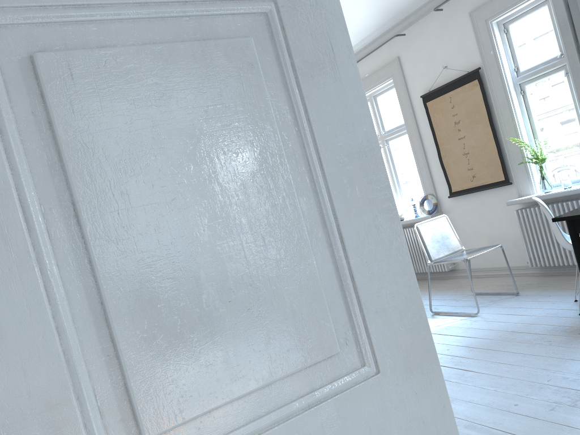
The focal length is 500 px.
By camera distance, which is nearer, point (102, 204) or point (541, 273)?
point (102, 204)

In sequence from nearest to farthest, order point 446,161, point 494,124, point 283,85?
point 283,85 → point 494,124 → point 446,161

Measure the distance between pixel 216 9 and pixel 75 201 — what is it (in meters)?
0.35

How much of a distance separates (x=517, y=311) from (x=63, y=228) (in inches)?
150

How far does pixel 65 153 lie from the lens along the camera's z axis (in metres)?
0.61

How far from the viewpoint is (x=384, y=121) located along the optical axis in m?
6.17

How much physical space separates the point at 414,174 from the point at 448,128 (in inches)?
35.7

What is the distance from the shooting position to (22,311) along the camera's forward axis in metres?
0.57

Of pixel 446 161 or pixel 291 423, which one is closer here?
pixel 291 423

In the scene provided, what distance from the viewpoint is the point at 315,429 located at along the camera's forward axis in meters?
0.72

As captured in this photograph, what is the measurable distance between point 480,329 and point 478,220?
1849mm

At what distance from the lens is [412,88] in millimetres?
5500

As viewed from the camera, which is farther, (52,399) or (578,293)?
(578,293)

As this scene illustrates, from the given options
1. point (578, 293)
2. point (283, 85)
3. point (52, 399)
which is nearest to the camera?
point (52, 399)

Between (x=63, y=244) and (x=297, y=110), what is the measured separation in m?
0.39

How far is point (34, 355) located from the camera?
568mm

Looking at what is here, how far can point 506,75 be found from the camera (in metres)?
4.52

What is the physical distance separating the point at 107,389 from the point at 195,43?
473 millimetres

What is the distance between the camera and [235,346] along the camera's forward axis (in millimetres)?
681

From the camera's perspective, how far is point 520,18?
438cm

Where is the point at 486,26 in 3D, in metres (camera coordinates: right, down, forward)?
(1.78, -1.81, 4.54)

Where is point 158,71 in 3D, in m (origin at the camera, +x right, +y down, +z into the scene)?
(-0.18, -0.21, 0.67)

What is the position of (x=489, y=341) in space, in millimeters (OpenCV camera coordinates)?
(1322, 764, 3335)
